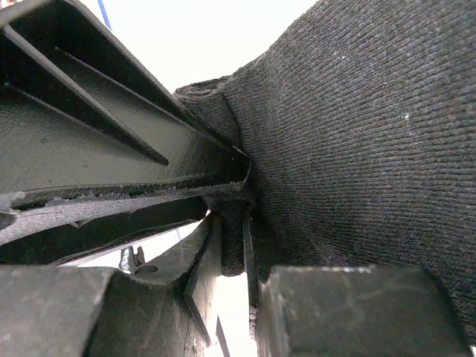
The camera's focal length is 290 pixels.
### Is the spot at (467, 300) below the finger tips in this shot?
yes

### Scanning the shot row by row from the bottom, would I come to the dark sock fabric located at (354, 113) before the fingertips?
no

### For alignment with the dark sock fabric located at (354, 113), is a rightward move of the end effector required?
yes

